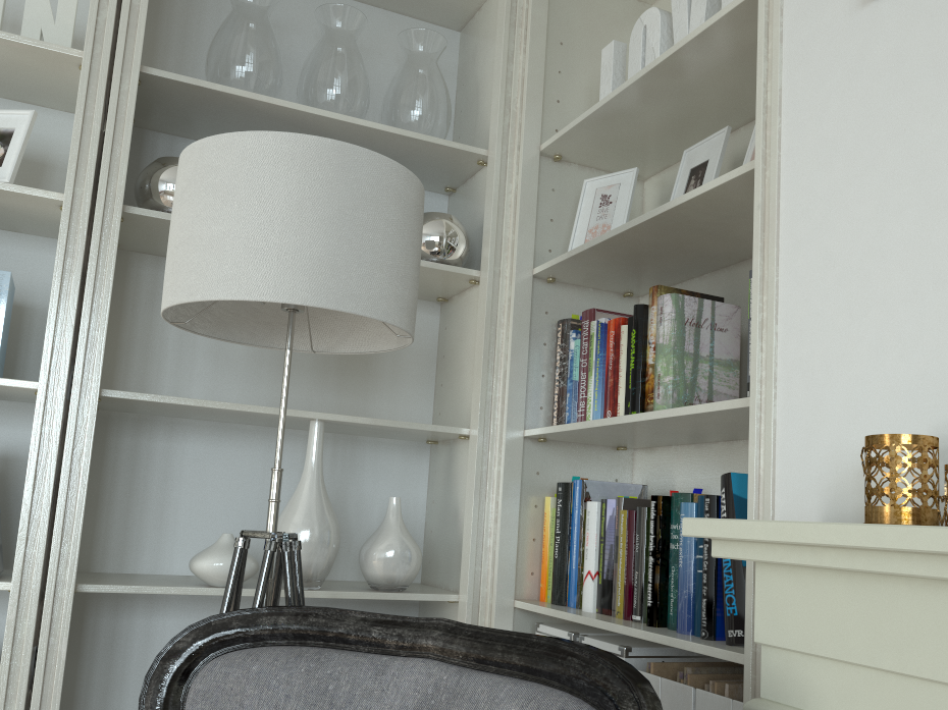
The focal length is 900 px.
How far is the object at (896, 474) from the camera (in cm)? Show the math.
Edges: (902, 433), (902, 524)
Real size ≈ 10.3 cm
Size in pixels = 524 − 433 = 91 px
Depth = focal length × real size / size in pixels = 900 × 10.3 / 91 = 101.9 cm
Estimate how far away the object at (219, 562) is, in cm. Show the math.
Edges: (209, 585), (255, 550)
Real size ≈ 12.9 cm
Size in pixels = √((255 − 209)² + (585 − 550)²) = 58 px
Depth = focal length × real size / size in pixels = 900 × 12.9 / 58 = 200.2 cm
